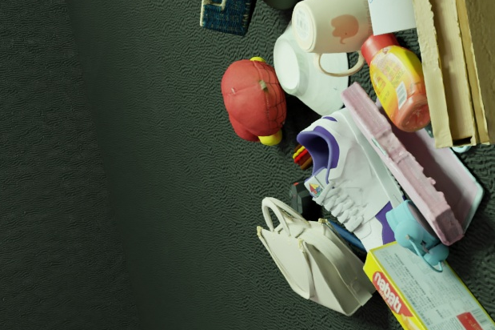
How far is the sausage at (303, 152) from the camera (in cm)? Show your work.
Endpoints: (313, 122), (303, 170)
Physical size: about 7.7 cm
Size in pixels = sqrt((313 - 303)^2 + (170 - 122)^2) = 49 px
Focal length: about 730 px
Distance = focal length * physical size / size in pixels = 730 * 7.7 / 49 = 114.7 cm
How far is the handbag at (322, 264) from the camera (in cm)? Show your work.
Endpoints: (261, 201), (364, 304)
Physical size: about 22.8 cm
Size in pixels = sqrt((364 - 261)^2 + (304 - 201)^2) = 146 px
Distance = focal length * physical size / size in pixels = 730 * 22.8 / 146 = 114.0 cm
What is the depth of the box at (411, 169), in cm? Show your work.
Endpoints: (351, 84), (463, 235)
Physical size: about 23.8 cm
Size in pixels = sqrt((463 - 351)^2 + (235 - 84)^2) = 188 px
Distance = focal length * physical size / size in pixels = 730 * 23.8 / 188 = 92.4 cm
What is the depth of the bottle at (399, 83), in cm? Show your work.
Endpoints: (382, 34), (416, 131)
Physical size: about 12.5 cm
Size in pixels = sqrt((416 - 382)^2 + (131 - 34)^2) = 103 px
Distance = focal length * physical size / size in pixels = 730 * 12.5 / 103 = 88.6 cm
